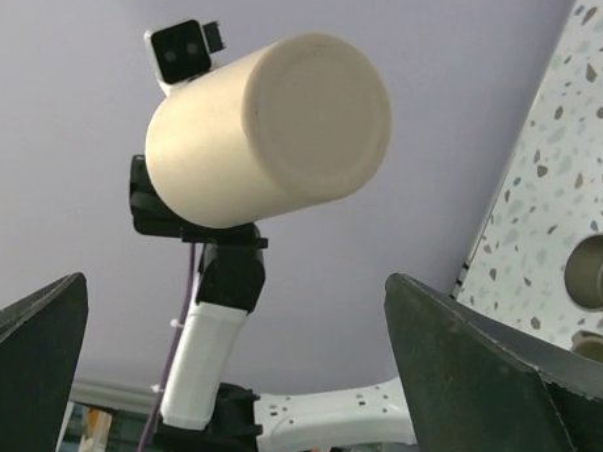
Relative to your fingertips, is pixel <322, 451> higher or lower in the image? Lower
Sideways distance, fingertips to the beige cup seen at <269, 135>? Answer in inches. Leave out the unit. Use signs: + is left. -0.5
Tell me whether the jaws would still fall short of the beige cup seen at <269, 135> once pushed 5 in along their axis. No
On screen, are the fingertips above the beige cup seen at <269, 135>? No
